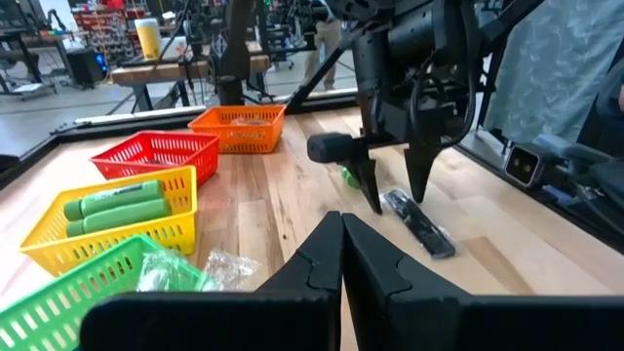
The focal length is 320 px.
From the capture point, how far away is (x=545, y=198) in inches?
16.84

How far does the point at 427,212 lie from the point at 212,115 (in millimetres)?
522

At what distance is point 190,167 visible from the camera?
46.2cm

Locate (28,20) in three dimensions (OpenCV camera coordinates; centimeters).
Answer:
(-326.2, -180.8, 357.9)

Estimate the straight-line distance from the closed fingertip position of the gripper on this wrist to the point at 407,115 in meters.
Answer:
0.219

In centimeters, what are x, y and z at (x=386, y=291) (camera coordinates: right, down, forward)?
(1.4, 2.1, 6.0)

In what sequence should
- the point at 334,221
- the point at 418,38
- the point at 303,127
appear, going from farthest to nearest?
the point at 303,127, the point at 418,38, the point at 334,221

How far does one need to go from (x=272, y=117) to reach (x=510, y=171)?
0.486 m

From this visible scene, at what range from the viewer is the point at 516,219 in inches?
15.71

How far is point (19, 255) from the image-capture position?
1.364 ft

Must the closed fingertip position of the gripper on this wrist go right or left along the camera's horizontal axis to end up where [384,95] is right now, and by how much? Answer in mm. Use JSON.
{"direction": "right", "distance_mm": 64}

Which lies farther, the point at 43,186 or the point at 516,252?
the point at 43,186

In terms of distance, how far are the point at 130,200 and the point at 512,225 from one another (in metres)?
0.491

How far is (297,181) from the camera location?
0.539 meters

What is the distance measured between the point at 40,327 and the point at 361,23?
0.413 metres

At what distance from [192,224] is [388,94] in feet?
0.880

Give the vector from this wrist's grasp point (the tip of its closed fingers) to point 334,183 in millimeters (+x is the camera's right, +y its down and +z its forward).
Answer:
(24, -11, 418)

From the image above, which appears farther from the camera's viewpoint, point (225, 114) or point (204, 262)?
point (225, 114)

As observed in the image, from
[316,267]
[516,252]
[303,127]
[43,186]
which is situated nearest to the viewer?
[316,267]

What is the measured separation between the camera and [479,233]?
381 mm

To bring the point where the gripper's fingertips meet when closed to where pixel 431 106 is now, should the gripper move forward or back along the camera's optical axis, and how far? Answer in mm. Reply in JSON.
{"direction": "forward", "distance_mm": 187}

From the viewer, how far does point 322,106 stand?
2.912 feet

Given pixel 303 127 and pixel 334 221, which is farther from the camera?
pixel 303 127

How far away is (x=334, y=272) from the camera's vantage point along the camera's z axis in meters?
0.066

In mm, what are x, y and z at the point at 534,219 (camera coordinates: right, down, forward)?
(280, 52, 397)

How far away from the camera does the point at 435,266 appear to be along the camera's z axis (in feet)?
1.108

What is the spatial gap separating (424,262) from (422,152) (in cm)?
12.1
